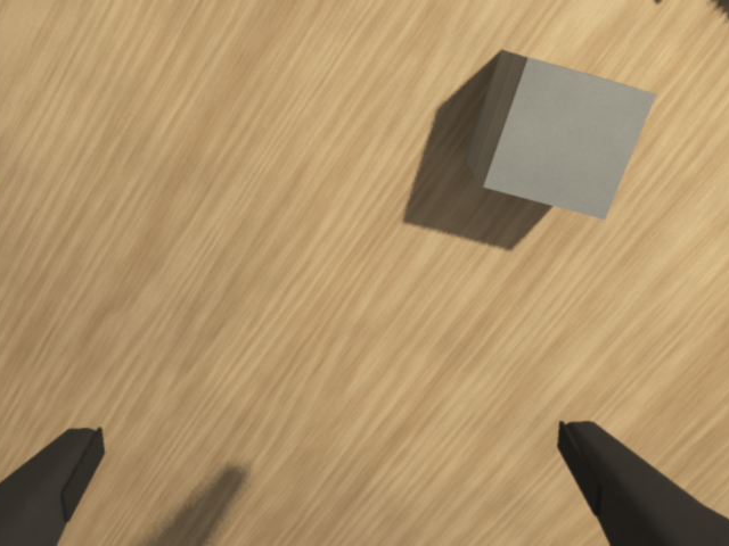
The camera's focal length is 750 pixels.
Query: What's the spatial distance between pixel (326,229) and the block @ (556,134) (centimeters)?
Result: Going straight from pixel (326,229) to the block @ (556,134) covers 8.5 centimeters.
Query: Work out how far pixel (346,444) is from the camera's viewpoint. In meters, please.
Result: Pixel (346,444) has a depth from the camera of 0.290 meters.
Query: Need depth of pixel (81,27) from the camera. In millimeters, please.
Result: The distance from the camera to pixel (81,27) is 235 millimeters.
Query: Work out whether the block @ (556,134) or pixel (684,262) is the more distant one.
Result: Of the pair the block @ (556,134) and pixel (684,262), the one farther out is pixel (684,262).
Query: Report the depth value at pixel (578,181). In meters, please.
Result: Seen from the camera, pixel (578,181) lies at a depth of 0.218 meters.
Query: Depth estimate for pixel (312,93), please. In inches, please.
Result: The estimated depth of pixel (312,93) from the camera is 9.6 inches.
